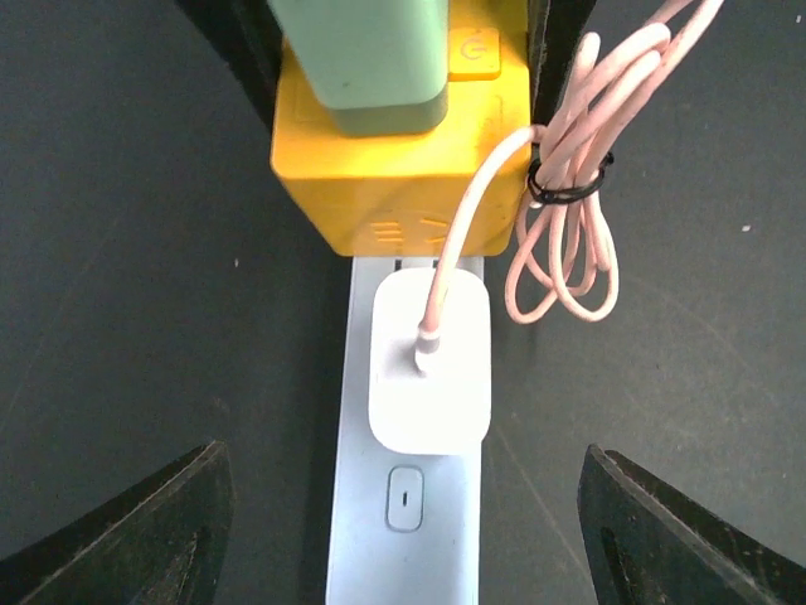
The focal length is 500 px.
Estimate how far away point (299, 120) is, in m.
0.114
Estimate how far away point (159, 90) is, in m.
0.234
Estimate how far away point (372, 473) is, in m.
0.152
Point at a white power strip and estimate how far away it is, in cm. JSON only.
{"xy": [407, 516], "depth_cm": 14.8}
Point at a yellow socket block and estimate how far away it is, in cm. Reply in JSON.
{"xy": [382, 195], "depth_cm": 11.9}
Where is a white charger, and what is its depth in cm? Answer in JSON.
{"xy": [432, 412], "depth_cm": 11.1}
